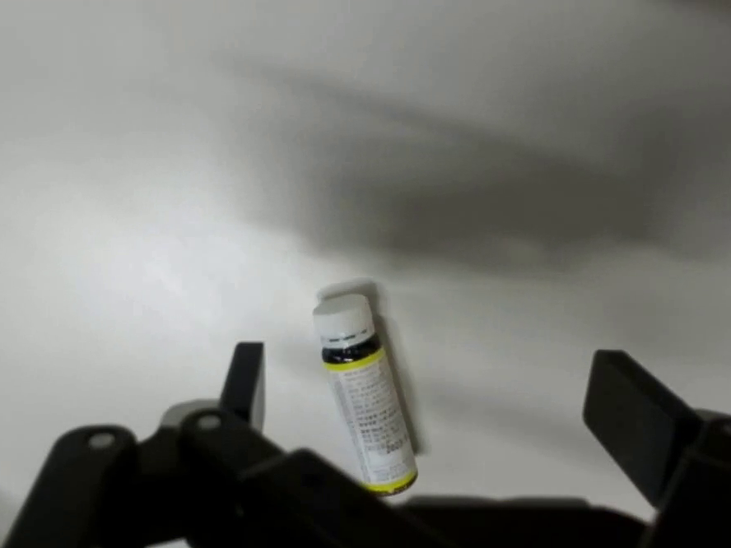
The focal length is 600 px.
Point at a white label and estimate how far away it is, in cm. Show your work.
Location: (363, 383)
Edges: (349, 430), (402, 413)
Size in pixels = √((402 − 349)² + (430 − 413)²) = 56 px
Actual size ≈ 2.1 cm
Depth = focal length × actual size / size in pixels = 600 × 2.1 / 56 = 22.5 cm
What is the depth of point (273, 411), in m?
0.25
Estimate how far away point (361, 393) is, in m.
0.22
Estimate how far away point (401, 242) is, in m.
0.23
